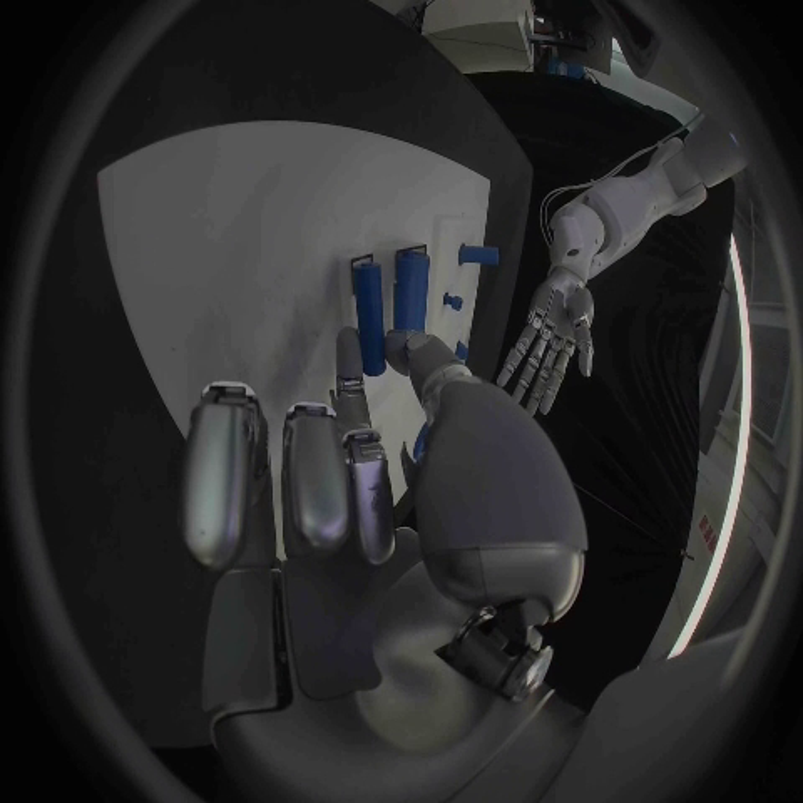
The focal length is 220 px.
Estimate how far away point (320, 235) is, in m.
0.11
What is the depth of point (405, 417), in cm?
27.4
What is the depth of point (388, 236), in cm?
15.4
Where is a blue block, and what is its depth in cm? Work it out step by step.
Position in the image: (414, 285)
Edges: (393, 288), (427, 290)
Size in the image = sqrt((427 - 393)^2 + (290 - 288)^2) = 34 px
Real size: about 2.5 cm
Distance from the camera = focal length * real size / size in the image = 220 * 2.5 / 34 = 16.2 cm
